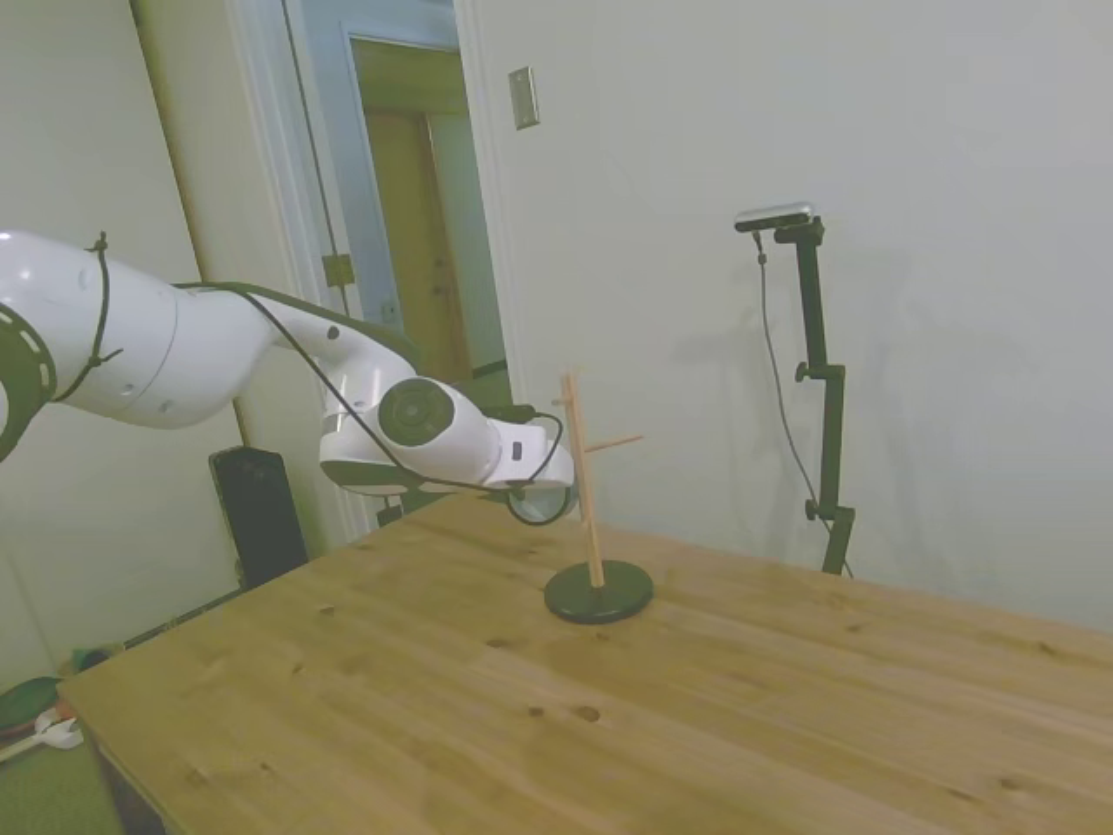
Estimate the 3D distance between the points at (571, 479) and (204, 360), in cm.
43.4
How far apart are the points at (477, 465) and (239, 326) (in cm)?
26.8
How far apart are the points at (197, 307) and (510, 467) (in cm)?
35.0
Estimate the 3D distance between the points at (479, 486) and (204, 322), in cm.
32.8
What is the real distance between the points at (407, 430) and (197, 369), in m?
0.185
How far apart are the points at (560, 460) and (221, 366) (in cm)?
38.6
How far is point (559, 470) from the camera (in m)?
0.787
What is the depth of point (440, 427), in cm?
63.3
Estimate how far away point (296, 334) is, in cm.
63.9
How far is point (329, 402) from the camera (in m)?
0.710
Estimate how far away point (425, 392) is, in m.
0.643
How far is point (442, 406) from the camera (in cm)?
63.9
